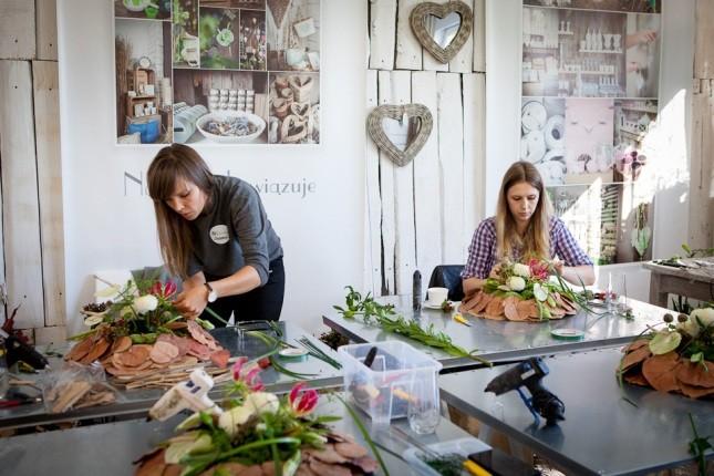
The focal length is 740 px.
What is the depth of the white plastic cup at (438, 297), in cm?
329.7
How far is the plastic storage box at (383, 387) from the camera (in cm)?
187.0
